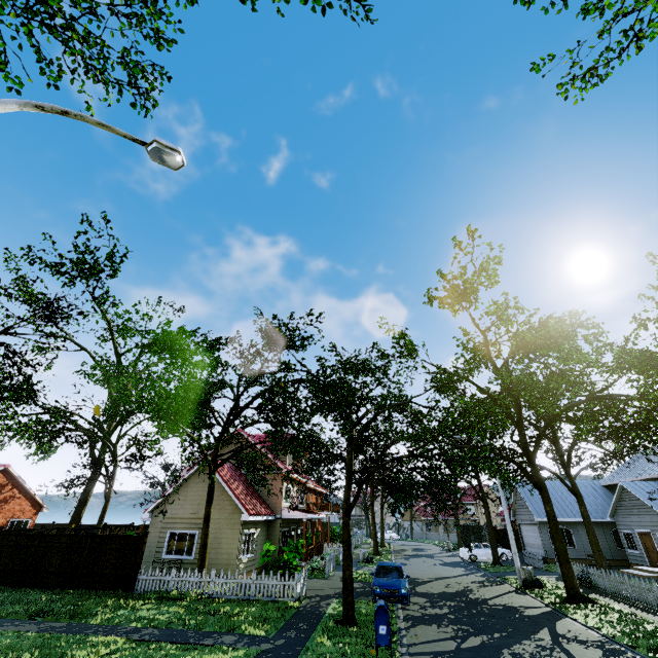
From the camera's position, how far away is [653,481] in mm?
25109

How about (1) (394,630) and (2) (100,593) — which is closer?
(1) (394,630)

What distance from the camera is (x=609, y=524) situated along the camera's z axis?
28328 millimetres

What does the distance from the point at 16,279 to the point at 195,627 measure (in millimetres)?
30616

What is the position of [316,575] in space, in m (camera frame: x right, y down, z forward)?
(-0.83, 15.90, 21.25)

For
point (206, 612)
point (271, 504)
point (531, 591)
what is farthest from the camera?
point (271, 504)

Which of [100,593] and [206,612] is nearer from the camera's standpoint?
[206,612]

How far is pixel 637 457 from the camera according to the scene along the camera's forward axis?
32.0 meters

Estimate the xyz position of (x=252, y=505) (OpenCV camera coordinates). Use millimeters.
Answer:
(-4929, 11347, 21172)

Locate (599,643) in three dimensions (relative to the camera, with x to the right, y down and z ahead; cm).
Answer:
(886, 1027, 1076)

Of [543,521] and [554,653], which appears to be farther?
[543,521]

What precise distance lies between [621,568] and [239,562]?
29.6 m

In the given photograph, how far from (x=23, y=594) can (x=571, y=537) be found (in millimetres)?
37735

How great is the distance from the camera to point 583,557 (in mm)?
27531

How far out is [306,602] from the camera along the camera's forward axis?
14828 mm

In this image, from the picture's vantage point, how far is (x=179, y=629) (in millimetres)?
11133

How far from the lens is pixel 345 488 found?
13.7 metres

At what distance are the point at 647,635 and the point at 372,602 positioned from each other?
9829mm

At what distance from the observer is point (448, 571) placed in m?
25.2

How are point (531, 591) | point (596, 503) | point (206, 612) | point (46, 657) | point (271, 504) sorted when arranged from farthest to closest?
1. point (596, 503)
2. point (271, 504)
3. point (531, 591)
4. point (206, 612)
5. point (46, 657)

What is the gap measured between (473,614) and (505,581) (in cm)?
996

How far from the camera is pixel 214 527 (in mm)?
19797

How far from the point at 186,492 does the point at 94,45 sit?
23.8m
